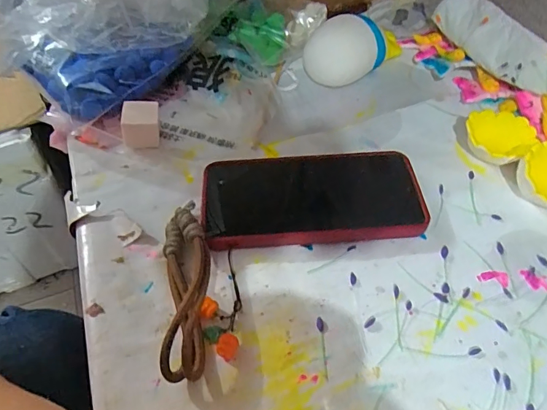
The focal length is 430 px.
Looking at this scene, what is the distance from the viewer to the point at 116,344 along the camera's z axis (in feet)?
0.878

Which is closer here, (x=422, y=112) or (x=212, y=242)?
(x=212, y=242)

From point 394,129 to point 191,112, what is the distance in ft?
0.640

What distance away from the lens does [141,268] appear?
305 mm

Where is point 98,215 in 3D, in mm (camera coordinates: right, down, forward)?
(-134, 8, 331)

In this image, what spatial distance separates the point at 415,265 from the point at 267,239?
0.105 meters

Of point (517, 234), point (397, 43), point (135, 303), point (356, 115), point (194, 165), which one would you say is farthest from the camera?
point (397, 43)

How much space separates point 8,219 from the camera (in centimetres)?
77.9

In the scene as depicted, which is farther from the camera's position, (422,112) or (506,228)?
(422,112)

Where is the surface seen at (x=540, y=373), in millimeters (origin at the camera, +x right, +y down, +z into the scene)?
(155, 98, 251)

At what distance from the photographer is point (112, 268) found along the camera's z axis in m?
0.303

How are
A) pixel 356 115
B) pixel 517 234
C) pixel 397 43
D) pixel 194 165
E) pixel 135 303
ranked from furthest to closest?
pixel 397 43 > pixel 356 115 > pixel 194 165 > pixel 517 234 > pixel 135 303

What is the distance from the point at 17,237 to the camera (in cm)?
81.4

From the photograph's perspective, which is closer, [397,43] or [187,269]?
[187,269]

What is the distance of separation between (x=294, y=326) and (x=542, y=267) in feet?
0.582

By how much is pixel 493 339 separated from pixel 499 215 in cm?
10.5

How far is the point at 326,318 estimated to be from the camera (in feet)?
0.908

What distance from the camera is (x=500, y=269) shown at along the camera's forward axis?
299 millimetres

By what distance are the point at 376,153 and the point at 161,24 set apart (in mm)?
226

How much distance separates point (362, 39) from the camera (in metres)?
0.433

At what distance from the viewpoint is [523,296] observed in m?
0.285

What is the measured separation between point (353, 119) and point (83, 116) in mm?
252

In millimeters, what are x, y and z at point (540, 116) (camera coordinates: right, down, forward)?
(232, -77, 376)
